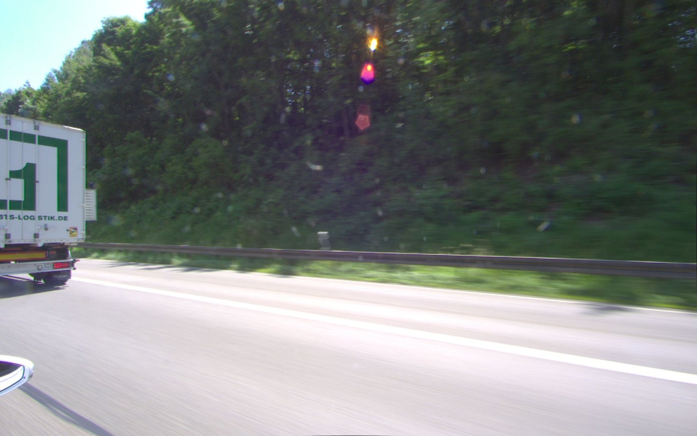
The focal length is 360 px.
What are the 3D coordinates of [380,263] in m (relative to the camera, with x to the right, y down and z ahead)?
(0.92, 1.09, 10.39)

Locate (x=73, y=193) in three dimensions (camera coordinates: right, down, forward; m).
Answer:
(-6.82, -0.75, 8.81)

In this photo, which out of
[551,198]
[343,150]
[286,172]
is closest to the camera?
[551,198]

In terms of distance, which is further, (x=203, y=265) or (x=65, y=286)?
(x=203, y=265)

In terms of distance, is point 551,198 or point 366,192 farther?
point 366,192

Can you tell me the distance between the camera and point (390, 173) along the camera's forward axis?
1849cm

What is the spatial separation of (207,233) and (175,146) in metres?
13.3

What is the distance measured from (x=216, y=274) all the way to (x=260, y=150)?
15.2 metres

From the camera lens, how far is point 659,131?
14.8 m

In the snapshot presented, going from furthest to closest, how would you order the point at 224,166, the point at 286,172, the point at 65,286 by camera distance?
the point at 224,166, the point at 286,172, the point at 65,286

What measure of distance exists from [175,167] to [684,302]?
94.6 feet

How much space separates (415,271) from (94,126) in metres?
9.68

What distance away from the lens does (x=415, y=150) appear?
18.5m

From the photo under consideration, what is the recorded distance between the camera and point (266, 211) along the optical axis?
19128mm

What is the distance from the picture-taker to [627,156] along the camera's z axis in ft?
43.9

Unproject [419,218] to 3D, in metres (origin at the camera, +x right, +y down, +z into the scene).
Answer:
(2.84, -0.22, 14.42)

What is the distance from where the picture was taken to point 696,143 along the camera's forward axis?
13517 mm

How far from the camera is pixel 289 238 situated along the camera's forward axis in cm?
1659

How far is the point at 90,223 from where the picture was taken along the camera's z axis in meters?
9.14

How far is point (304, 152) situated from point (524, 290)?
64.1 ft

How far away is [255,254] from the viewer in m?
13.1

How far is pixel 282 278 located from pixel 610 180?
481 inches
